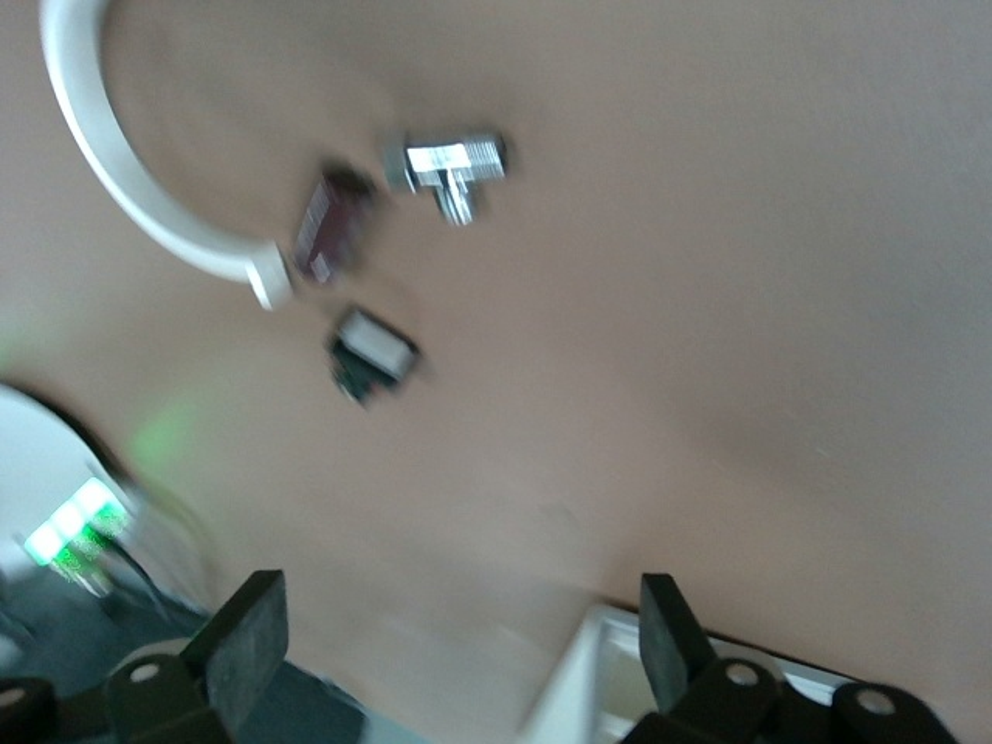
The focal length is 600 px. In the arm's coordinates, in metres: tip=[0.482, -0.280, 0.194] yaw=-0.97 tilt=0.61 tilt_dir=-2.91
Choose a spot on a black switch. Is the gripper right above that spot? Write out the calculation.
Black switch: at (372, 349)
Where the gripper would land: (572, 269)
Offset right in the picture ≈ -0.114 m
Offset up in the picture ≈ -0.055 m
Picture right, in the arm's axes = (cos(yaw), sin(yaw)) = (cos(-0.97), sin(-0.97)) = (0.565, -0.825)
Picture up, in the arm's axes = (-sin(yaw), cos(yaw)) = (0.825, 0.565)
Move = offset right × picture right + offset up × picture up = -0.114 × (0.565, -0.825) + (-0.055) × (0.825, 0.565) = (-0.110, 0.063) m
New position = tip + move = (0.482, -0.280) + (-0.110, 0.063) = (0.372, -0.217) m
Length of the move = √((-0.110)² + 0.063²) = 0.127 m
Lined up (within 0.02 m)? 0.127 ≥ 0.02, so no
